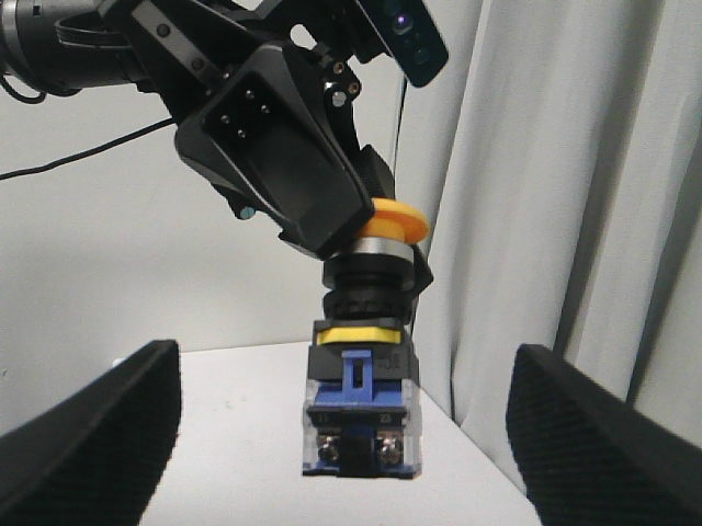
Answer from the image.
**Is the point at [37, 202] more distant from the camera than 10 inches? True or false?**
True.

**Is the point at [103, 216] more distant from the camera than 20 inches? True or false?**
True.

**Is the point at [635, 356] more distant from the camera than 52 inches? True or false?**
False.

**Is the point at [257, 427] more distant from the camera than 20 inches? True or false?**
True.

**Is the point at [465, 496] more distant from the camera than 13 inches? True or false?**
True.

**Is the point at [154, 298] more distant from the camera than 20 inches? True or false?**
True.

